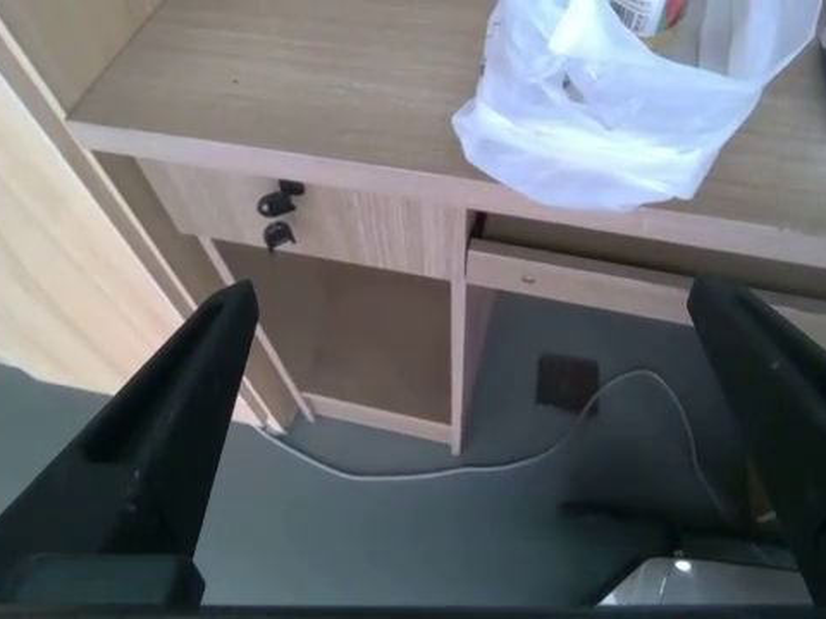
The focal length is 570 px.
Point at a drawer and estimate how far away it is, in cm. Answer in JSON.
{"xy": [393, 232], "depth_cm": 49.0}
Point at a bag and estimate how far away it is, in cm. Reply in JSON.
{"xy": [565, 97], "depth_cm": 29.5}
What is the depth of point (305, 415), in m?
1.081
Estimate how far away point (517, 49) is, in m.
0.285
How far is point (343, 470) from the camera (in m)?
1.024
